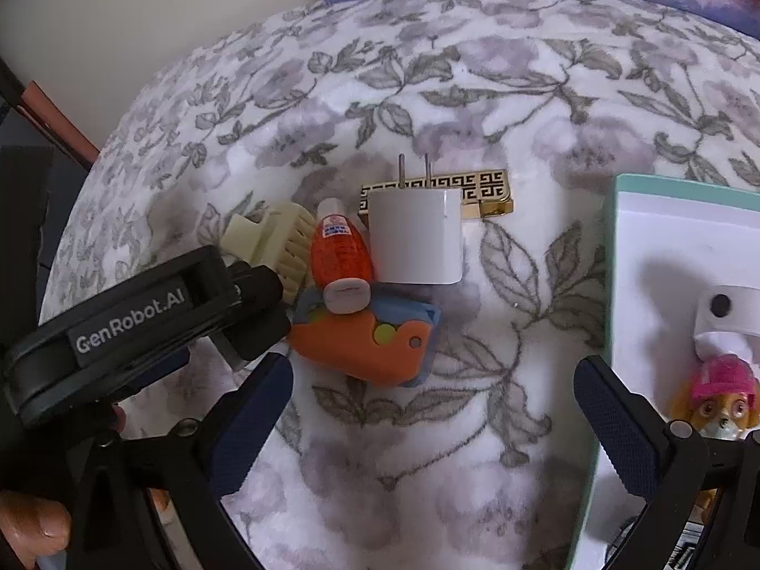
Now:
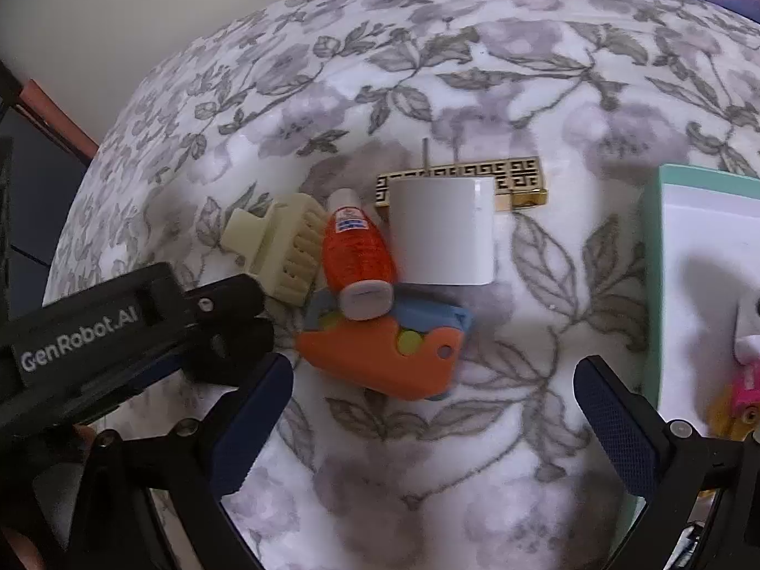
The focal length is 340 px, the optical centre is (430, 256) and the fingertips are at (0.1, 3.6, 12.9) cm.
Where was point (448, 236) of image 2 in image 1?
[418, 241]
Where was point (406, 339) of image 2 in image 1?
[382, 331]
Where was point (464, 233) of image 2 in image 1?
[433, 238]
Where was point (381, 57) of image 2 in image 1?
[369, 75]
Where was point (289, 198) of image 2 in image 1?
[283, 207]
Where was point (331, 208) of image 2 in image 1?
[320, 215]
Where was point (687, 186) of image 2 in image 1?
[646, 193]
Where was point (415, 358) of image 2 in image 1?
[389, 348]
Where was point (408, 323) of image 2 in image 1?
[384, 317]
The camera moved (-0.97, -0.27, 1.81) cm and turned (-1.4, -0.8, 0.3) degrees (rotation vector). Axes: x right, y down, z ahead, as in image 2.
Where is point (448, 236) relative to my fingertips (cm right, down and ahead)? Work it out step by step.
In image 1: (418, 241)
Lens distortion: small
Without the rotation = (418, 241) rotated by (1.4, 0.8, -0.3) degrees = (423, 233)
Shift in x = 423 − 448 = -25 px
Pixels from centre = 423 − 430 = -7 px
Depth = (focal length × move right − pixels from centre × move ahead) / shift = (340 × (-0.97) − (-7) × 1.81) / (-25) = (-329.8 − (-12.67)) / (-25) = -317.13 / (-25) = 12.7 cm
Right of the camera = (x − centre x) × depth / focal length = (448 − 430) × 12.7 / 340 = 0.7 cm
Down from the camera = (y − centre y) × depth / focal length = (236 − 256) × 12.7 / 340 = -0.7 cm
Offset = (right, down, depth) − fingertips = (0.7, -0.7, 12.7) − (0.1, 3.6, 12.9) = (0.6, -4.3, -0.2) cm
Between the fingers? no
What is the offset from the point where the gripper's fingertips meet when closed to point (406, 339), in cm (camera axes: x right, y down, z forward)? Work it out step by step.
In image 1: (382, 331)
Lens distortion: small
Without the rotation = (382, 331) rotated by (1.4, 0.8, -0.3) degrees = (387, 322)
Shift in x = 387 − 406 = -19 px
Pixels from centre = 387 − 430 = -43 px
Depth = (focal length × move right − pixels from centre × move ahead) / shift = (340 × (-0.97) − (-43) × 1.81) / (-19) = (-329.8 − (-77.83)) / (-19) = -251.97 / (-19) = 13.3 cm
Right of the camera = (x − centre x) × depth / focal length = (406 − 430) × 13.3 / 340 = -0.9 cm
Down from the camera = (y − centre y) × depth / focal length = (339 − 256) × 13.3 / 340 = 3.2 cm
Offset = (right, down, depth) − fingertips = (-0.9, 3.2, 13.3) − (0.1, 3.6, 12.9) = (-1.0, -0.4, 0.4) cm
Between the fingers? yes
